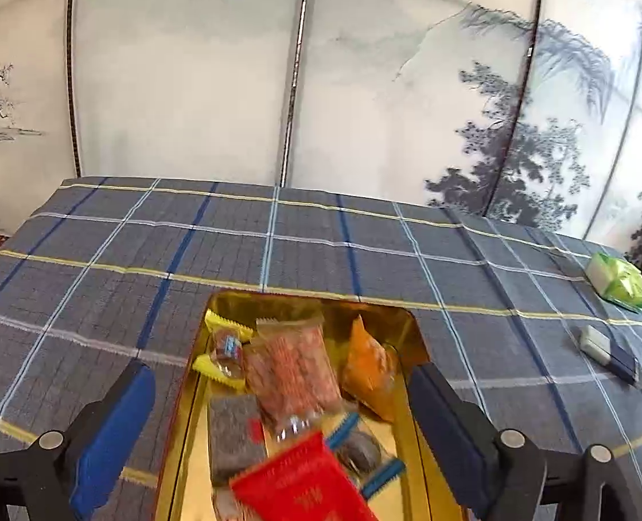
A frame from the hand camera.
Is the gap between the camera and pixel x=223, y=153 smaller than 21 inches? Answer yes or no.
no
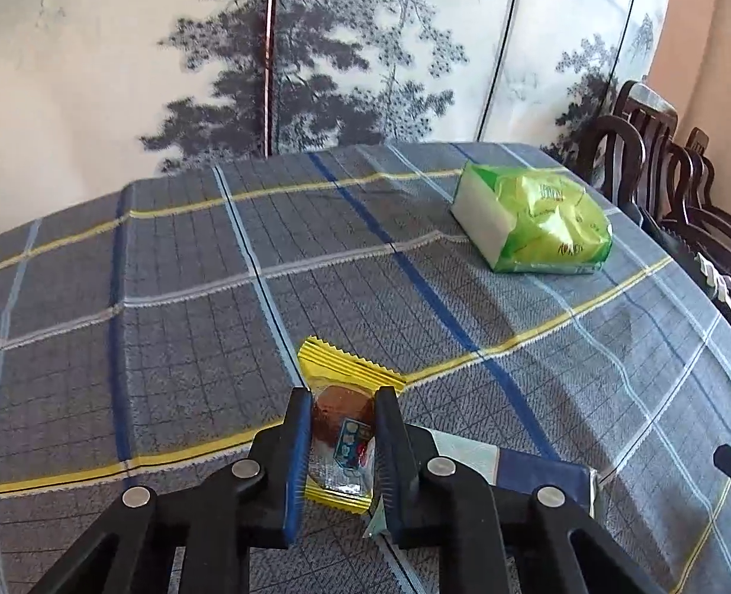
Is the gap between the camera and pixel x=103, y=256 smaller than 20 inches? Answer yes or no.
yes
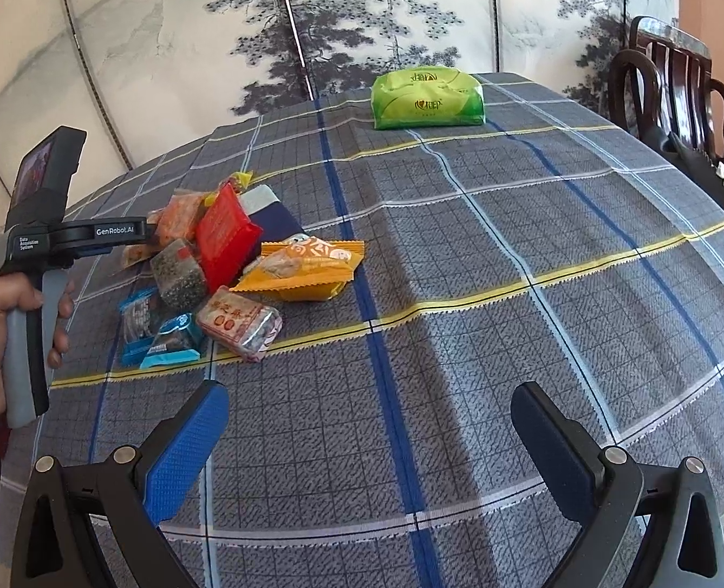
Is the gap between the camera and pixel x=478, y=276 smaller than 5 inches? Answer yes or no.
no
